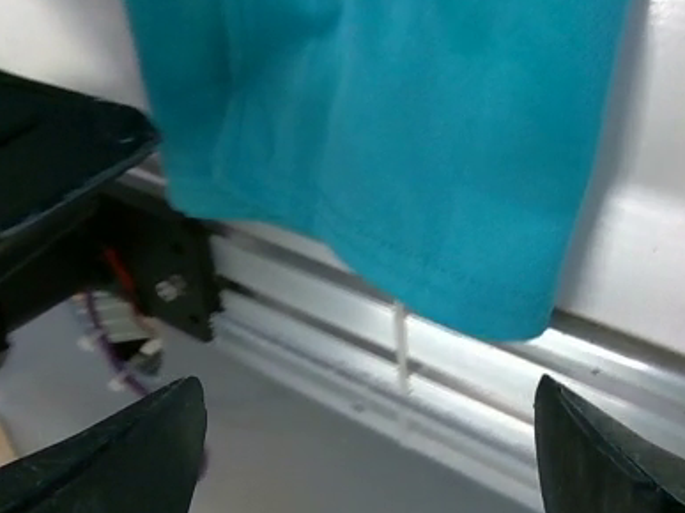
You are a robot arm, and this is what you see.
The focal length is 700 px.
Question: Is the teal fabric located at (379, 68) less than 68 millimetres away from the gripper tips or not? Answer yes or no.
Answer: No.

